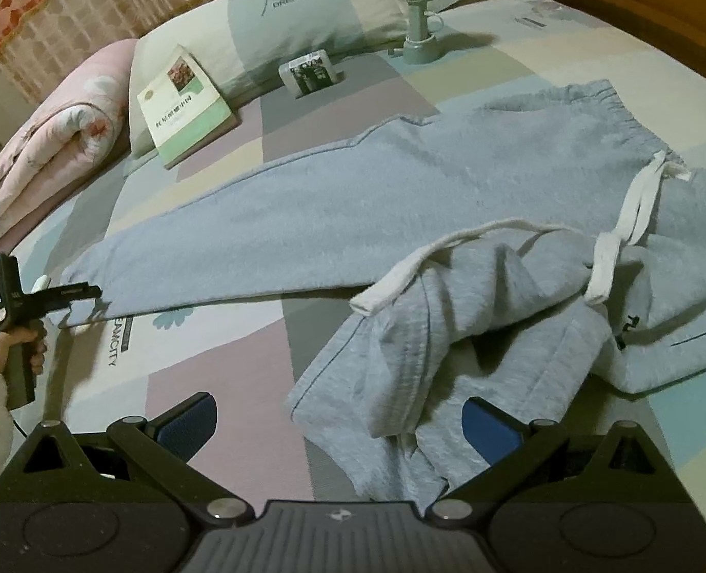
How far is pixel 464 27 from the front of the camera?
1.956 feet

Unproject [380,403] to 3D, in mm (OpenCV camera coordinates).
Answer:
(12, 50, 159)

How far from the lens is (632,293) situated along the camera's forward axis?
0.188 m

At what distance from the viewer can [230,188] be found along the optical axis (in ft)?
1.624

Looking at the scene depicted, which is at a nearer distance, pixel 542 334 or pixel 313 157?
pixel 542 334

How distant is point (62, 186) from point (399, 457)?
111.0cm

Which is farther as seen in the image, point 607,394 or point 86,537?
point 607,394

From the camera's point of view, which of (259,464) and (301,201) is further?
(301,201)

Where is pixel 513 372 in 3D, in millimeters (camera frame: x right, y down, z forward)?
(69, 36, 150)

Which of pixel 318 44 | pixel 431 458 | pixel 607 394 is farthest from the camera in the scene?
pixel 318 44

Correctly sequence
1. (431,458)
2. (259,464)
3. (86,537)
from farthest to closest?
1. (259,464)
2. (431,458)
3. (86,537)

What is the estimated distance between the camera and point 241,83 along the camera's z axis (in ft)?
2.104

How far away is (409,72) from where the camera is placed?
1.731 feet

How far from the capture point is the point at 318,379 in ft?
0.863

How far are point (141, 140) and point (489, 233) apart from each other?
0.800m

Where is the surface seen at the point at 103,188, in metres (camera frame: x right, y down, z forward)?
(-0.588, -0.242, 0.746)

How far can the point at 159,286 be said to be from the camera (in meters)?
0.429

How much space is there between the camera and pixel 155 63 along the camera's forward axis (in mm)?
648

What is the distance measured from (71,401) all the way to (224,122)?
519 millimetres

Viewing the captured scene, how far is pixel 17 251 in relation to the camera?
2.805ft

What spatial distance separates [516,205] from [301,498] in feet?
0.965

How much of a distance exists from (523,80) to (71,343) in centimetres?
73.4

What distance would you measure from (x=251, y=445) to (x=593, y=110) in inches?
18.72
